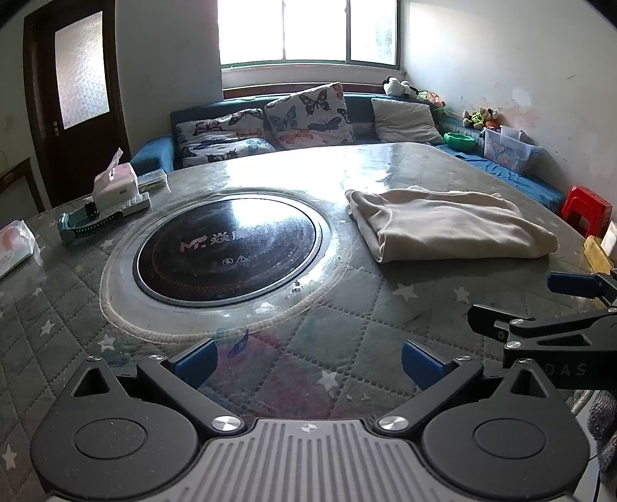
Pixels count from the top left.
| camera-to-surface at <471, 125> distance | 194.7cm |
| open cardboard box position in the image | No open cardboard box in this image |
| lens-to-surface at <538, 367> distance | 7.1cm |
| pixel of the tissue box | <116, 185> |
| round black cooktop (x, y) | <228, 247> |
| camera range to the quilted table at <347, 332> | 22.4cm |
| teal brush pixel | <85, 226> |
